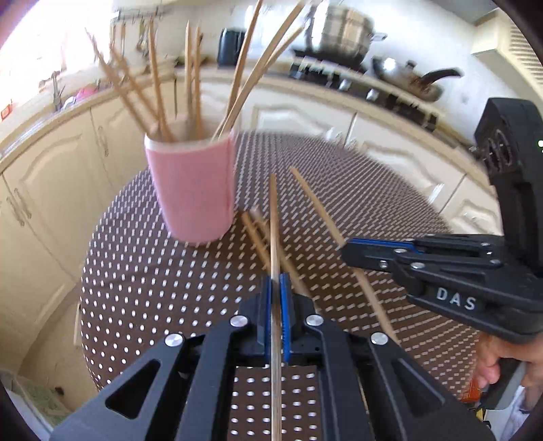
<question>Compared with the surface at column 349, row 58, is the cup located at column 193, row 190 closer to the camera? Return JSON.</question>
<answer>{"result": true}</answer>
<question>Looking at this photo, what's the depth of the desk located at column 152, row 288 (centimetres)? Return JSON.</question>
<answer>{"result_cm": 16.1}</answer>
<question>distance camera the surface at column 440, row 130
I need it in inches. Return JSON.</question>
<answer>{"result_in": 23.3}</answer>
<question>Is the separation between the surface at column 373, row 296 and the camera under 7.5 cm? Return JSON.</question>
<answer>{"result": false}</answer>
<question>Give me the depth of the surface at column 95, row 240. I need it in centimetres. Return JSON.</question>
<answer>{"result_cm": 17.9}</answer>
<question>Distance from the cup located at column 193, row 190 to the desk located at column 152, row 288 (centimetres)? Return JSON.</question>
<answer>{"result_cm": 9.7}</answer>
